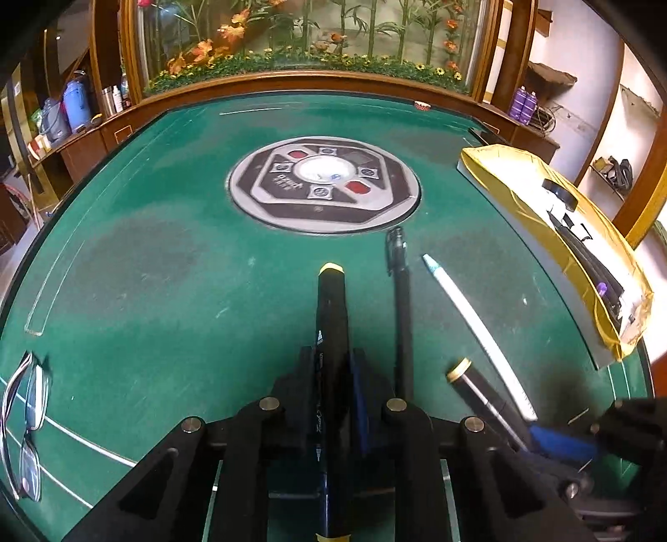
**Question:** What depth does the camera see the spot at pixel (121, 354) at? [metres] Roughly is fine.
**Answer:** 0.12 m

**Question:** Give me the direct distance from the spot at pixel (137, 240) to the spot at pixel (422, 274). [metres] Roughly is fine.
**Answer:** 0.23 m

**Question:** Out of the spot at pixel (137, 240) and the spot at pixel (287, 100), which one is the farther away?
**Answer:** the spot at pixel (287, 100)

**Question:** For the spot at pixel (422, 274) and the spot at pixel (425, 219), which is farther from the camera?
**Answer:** the spot at pixel (425, 219)

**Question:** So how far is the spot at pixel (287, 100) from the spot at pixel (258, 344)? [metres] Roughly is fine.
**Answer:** 0.52 m

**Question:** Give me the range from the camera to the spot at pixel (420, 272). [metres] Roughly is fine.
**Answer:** 0.17 m

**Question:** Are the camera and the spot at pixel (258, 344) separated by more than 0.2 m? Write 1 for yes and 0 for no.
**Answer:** 0

